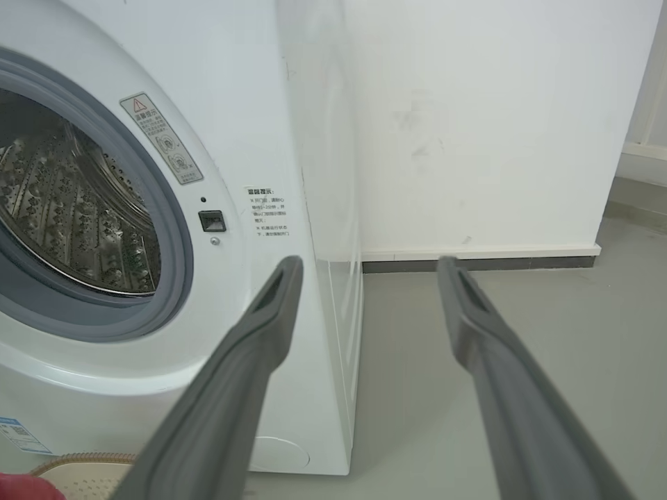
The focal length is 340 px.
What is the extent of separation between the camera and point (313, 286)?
348 millimetres

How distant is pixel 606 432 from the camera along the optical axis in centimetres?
55.4

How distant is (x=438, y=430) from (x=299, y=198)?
539mm

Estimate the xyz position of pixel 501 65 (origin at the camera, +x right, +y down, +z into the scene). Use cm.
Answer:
(37.5, -41.3, 72.6)

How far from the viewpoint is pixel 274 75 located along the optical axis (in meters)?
0.251

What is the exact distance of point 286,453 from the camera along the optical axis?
0.531 meters

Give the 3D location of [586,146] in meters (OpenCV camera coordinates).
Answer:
(0.620, -0.256, 0.780)

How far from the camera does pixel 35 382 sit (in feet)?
1.655

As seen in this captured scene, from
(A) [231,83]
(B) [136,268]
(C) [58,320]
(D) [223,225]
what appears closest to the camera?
(A) [231,83]

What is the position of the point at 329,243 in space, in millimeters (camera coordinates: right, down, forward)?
(-5, -8, 415)

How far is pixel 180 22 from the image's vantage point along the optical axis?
242 mm

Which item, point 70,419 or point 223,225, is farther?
point 70,419

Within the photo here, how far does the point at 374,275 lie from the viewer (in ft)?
3.470

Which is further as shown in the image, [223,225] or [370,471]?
[370,471]

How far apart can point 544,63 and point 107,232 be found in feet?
3.227

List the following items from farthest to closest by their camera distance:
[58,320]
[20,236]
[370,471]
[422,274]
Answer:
[422,274], [370,471], [20,236], [58,320]

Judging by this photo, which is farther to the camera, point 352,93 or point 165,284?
point 352,93

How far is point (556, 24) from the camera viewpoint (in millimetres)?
669

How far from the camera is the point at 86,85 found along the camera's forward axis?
11.52 inches

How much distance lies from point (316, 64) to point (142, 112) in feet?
0.566

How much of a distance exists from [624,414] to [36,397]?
0.981m

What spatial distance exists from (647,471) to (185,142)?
0.804 meters

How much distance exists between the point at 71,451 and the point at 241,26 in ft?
2.424
